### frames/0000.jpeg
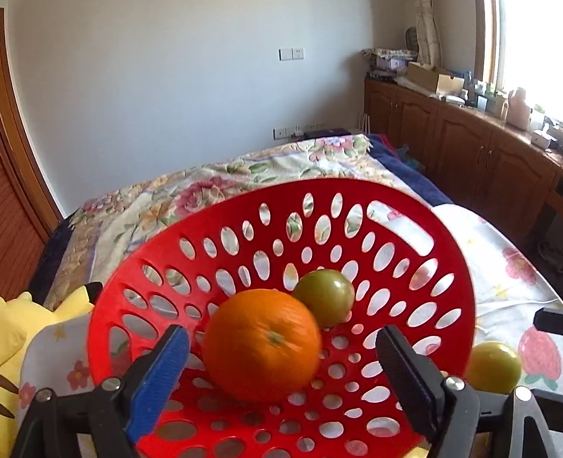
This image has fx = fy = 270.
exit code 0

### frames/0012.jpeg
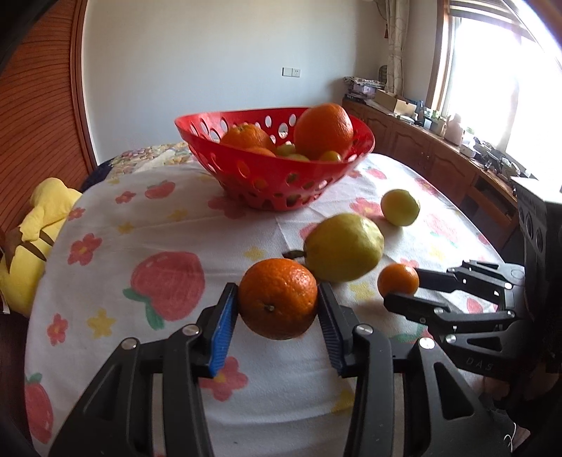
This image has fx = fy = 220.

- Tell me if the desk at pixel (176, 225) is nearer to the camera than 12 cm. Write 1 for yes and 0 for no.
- 0
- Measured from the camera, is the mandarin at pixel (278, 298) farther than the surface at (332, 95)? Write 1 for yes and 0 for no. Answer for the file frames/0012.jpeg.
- 0
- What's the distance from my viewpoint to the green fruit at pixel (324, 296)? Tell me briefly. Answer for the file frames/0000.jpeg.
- About 19.7 cm from the camera.
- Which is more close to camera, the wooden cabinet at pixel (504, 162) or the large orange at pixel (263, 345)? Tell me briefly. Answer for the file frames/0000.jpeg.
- Going with the large orange.
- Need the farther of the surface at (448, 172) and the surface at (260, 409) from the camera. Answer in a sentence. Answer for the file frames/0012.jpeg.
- The surface at (448, 172) is farther.
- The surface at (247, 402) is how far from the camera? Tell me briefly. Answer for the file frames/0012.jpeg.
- 11.0 cm.
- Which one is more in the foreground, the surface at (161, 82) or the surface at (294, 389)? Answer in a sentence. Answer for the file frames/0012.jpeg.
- I'd say the surface at (294, 389).
